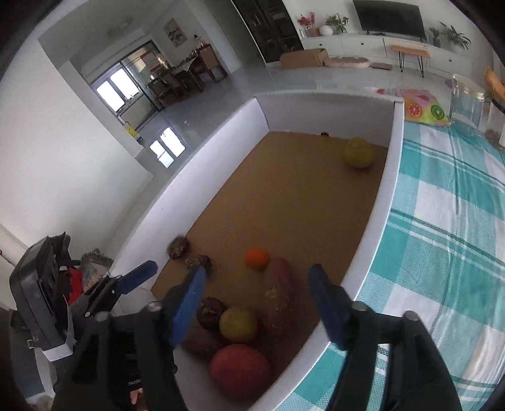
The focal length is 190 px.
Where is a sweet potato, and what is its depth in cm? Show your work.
Pixel: (279, 284)
Edge pixels: (264, 296), (294, 297)
Span in pixels = sqrt((294 - 264)^2 + (297 - 296)^2) = 30 px
Physical span: about 3.3 cm
Distance from the camera = focal length * physical span / span in pixels = 190 * 3.3 / 30 = 20.9 cm
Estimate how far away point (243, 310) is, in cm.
20.4
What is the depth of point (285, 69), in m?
2.147
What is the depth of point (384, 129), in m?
0.248
